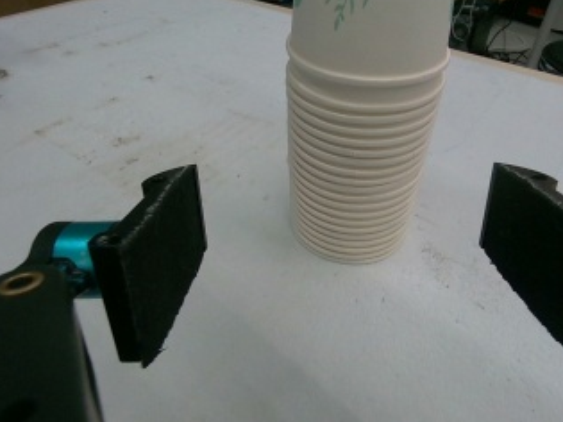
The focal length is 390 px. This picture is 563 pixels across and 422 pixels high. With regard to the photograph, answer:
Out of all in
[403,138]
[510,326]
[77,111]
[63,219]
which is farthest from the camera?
[77,111]

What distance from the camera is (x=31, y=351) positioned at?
5.5 centimetres

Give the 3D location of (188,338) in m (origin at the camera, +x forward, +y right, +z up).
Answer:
(0.191, -0.044, -0.061)

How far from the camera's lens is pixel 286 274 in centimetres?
21.6

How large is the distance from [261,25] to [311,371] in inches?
18.11

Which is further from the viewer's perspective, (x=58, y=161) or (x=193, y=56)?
(x=193, y=56)

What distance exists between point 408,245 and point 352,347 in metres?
0.074

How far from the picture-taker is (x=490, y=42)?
1.990 metres

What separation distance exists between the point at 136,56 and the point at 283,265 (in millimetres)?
343

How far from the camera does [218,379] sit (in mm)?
176

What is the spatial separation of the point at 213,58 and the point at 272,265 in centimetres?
30.4

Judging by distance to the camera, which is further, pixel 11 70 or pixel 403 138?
pixel 11 70

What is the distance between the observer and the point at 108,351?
0.189m

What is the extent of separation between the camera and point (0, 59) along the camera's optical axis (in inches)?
17.51

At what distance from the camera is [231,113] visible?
344 millimetres

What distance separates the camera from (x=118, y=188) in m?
0.275

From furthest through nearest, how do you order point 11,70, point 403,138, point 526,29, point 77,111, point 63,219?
point 526,29 > point 11,70 > point 77,111 > point 63,219 > point 403,138

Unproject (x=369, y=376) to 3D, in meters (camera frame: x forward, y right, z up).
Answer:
(0.173, 0.040, -0.075)

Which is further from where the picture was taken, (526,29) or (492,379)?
(526,29)

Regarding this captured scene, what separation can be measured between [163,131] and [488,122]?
27.6 centimetres

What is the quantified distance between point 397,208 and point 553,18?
1.756 metres

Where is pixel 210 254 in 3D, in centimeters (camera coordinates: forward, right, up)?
(22.9, -4.1, -2.5)

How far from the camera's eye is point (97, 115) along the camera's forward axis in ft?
1.152
